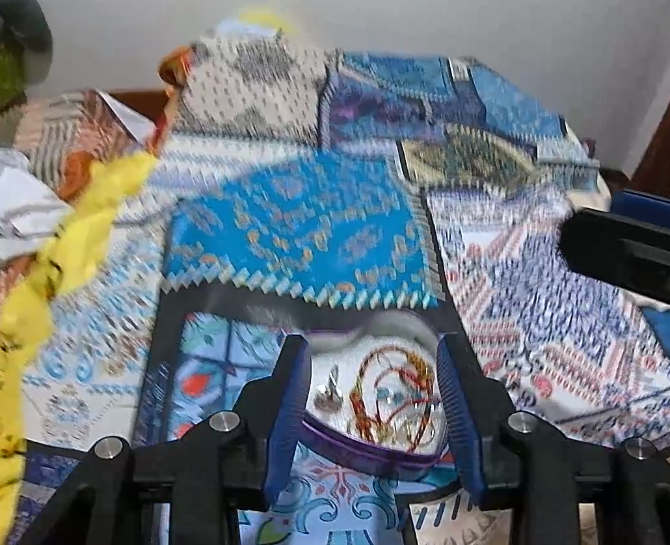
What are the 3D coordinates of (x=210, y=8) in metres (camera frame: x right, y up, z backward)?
(-0.470, 0.921, -1.147)

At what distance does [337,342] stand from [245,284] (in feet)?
0.258

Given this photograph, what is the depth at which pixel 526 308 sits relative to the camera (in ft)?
0.835

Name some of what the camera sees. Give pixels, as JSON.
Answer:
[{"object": "bracelets", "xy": [394, 400]}]

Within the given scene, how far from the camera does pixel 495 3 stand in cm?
121.3

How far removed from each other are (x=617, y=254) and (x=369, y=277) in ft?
0.756

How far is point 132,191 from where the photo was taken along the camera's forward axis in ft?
1.484

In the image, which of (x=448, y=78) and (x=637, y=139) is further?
(x=637, y=139)

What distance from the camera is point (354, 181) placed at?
1.357ft

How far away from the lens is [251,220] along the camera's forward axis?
1.027ft

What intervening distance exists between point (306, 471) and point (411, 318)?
11.3cm

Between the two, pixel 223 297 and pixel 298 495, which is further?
pixel 223 297

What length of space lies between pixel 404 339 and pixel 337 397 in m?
0.057

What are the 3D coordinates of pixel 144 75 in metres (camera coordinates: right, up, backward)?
(-0.758, 0.736, -1.287)

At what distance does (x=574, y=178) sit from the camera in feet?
1.991

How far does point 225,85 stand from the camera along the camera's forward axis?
0.547 metres

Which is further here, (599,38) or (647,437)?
(599,38)

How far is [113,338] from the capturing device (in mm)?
256
